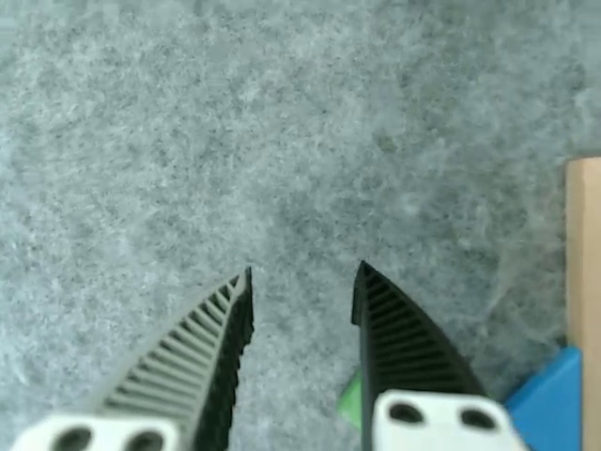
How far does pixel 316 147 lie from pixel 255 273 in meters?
0.047

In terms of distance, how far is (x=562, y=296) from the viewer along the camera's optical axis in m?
0.141

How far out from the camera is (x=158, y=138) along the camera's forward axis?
0.473ft

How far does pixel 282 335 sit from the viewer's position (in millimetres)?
148

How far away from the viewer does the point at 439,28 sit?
137 mm

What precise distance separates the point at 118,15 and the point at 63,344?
11.5cm

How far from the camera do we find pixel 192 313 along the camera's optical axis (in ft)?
0.343

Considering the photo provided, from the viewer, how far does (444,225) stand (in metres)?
0.141

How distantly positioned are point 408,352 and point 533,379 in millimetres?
70

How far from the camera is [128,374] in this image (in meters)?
0.086

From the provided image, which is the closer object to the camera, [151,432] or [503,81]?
[151,432]

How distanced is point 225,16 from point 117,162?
2.37 inches

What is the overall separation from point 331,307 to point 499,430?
0.077 m

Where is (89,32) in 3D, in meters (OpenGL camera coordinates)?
(-0.067, 0.063, -0.142)

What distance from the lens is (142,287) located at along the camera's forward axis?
0.150m

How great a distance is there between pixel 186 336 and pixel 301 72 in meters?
0.091

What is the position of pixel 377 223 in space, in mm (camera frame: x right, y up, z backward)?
(29, 0, -143)

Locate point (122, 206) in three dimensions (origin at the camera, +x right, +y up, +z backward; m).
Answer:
(-0.058, 0.005, -0.147)

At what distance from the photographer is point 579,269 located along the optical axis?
0.435 ft

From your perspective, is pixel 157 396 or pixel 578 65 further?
pixel 578 65

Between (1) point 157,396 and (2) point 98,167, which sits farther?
(2) point 98,167
